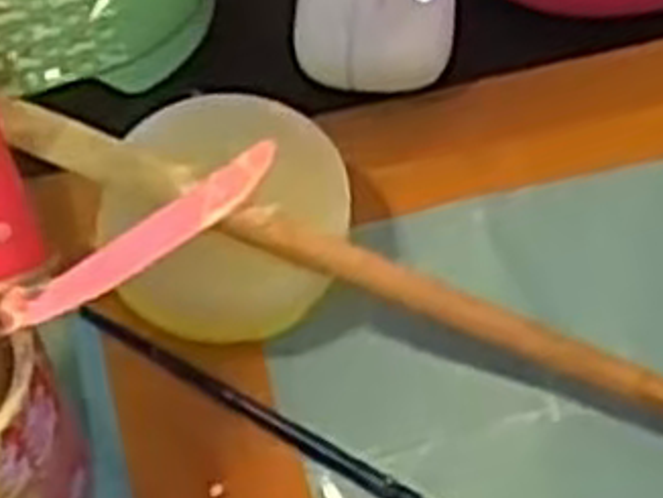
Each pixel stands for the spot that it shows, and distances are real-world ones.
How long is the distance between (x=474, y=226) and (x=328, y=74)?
63 mm

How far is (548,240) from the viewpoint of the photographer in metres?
0.420

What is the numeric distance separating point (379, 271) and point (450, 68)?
87mm

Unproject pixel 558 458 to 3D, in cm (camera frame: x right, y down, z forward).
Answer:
(5.9, 5.4, 38.5)

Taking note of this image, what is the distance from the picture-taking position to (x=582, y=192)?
1.402 ft

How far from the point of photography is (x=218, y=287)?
0.394 m

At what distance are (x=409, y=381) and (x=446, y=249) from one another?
42 mm

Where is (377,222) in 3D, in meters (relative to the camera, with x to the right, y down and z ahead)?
(0.013, -0.007, 0.424)

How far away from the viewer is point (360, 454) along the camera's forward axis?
392 millimetres

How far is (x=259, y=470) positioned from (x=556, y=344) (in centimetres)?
8.3

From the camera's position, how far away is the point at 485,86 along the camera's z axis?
449 mm

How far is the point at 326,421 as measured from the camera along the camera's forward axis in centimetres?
39.7

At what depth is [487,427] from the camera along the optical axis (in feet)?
1.285

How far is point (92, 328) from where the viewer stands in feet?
1.350

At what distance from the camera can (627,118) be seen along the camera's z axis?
1.465ft

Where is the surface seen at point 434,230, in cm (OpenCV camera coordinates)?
(2.9, -0.5, 42.5)
